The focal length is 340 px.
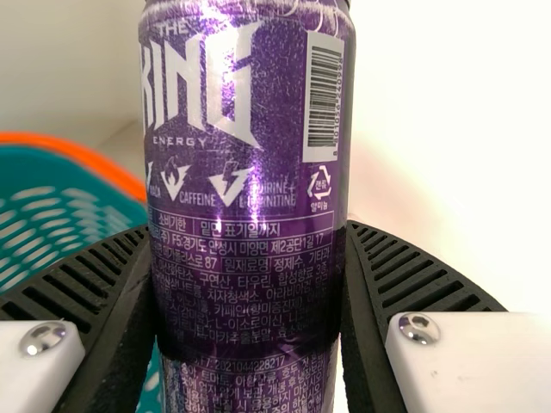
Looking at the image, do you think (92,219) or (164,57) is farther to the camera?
(92,219)

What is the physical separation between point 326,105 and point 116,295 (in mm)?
70

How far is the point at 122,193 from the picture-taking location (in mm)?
257

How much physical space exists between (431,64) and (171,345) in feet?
0.700

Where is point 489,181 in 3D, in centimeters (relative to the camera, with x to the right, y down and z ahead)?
(15.5, -1.4, 24.2)

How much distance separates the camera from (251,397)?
86 mm

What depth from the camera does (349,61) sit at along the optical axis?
0.084 meters

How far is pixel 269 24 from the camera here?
71mm

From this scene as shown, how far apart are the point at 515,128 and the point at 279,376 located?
0.695ft

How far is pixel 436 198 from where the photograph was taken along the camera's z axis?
27.8cm

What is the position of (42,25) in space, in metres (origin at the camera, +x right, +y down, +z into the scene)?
(-0.228, -0.172, 0.325)

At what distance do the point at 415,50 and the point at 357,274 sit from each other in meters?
0.176

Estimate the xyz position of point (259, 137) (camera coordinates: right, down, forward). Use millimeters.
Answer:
(-4, -14, 75)

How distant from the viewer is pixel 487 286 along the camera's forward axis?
31.6 centimetres

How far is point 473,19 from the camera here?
0.181 m

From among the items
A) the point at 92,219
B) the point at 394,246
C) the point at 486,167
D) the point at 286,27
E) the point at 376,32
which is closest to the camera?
the point at 286,27

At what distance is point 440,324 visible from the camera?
6.6 centimetres

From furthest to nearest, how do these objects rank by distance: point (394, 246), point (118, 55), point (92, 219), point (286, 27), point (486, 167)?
point (118, 55) > point (92, 219) > point (486, 167) > point (394, 246) > point (286, 27)

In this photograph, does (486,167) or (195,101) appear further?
(486,167)

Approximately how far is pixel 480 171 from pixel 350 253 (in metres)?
0.191

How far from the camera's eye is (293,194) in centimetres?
8.0

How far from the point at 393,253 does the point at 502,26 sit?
0.158 meters

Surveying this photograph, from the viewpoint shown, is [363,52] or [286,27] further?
[363,52]
